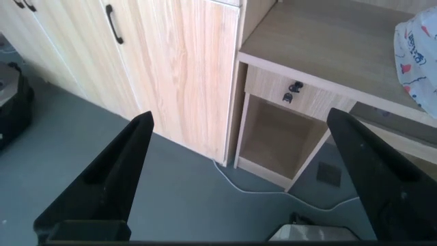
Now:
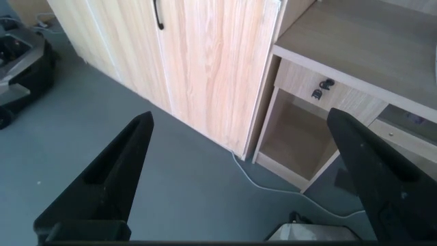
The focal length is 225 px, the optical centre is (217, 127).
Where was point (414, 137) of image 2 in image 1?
[384, 131]
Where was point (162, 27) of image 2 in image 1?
[121, 41]
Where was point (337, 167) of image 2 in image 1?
[317, 162]
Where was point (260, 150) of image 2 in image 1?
[240, 155]
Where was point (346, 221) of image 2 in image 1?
[331, 214]
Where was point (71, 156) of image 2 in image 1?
[39, 186]
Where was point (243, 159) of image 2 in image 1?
[224, 165]
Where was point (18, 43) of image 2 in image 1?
out of view
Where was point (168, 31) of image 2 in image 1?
[129, 45]
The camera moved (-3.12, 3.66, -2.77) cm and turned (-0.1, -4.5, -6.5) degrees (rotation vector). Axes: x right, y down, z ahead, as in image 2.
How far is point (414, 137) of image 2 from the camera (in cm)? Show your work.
Match in image 1: (384, 131)
Lens distortion: small
Without the rotation = (384, 131) rotated by (0.1, 4.5, 6.5) degrees = (411, 152)
Disparity in y = 152 − 137 = 15 px
Pixels from centre = 152 − 127 = 25 px
Depth = (focal length × move down − pixels from centre × move ahead) / disparity = (225 × 3.66 − 25 × (-2.77)) / 15 = (823.5 − (-69.25)) / 15 = 892.75 / 15 = 59.5 cm
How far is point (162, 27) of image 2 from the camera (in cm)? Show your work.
Match in image 1: (121, 41)
Lens distortion: small
Without the rotation = (121, 41) rotated by (0.1, 4.5, 6.5) degrees = (151, 34)
Disparity in x = 151 − 162 = -11 px
Pixels from centre = 151 − 217 = -66 px
Depth = (focal length × move right − pixels from centre × move ahead) / disparity = (225 × (-3.12) − (-66) × (-2.77)) / (-11) = (-702 − 182.82) / (-11) = -884.82 / (-11) = 80.4 cm
